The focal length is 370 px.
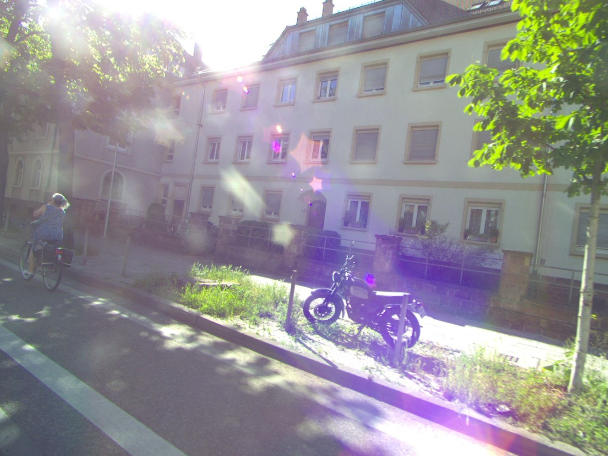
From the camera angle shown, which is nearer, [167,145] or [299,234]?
[299,234]

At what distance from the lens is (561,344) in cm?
682

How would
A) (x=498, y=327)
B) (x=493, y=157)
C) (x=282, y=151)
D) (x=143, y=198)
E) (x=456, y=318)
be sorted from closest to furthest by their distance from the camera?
1. (x=493, y=157)
2. (x=498, y=327)
3. (x=456, y=318)
4. (x=282, y=151)
5. (x=143, y=198)

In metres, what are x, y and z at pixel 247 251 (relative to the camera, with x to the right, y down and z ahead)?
(-1.84, 0.75, 12.48)

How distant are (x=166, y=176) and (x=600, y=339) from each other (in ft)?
83.4

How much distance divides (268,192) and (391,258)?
12.3m

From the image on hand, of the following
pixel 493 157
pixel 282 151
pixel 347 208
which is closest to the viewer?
pixel 493 157

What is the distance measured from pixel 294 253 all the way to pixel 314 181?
794 centimetres

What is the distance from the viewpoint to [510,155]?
4.13 meters

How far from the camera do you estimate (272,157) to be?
20.8 metres

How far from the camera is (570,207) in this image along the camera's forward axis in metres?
12.1

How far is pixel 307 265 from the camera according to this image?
11.1m

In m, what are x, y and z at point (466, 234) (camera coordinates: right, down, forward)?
(6.28, 0.25, 14.15)

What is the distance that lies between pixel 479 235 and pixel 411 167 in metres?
3.91

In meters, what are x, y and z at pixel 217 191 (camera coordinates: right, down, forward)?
(-5.24, -2.13, 23.15)

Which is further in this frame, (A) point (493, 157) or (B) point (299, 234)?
(B) point (299, 234)

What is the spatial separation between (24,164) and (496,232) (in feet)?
92.1

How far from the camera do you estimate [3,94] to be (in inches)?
590

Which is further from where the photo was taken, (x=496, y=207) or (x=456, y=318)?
(x=496, y=207)

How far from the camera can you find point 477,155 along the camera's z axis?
4559 mm

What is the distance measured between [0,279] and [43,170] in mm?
19327

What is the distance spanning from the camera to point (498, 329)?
7.53 metres

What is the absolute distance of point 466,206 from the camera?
14173mm
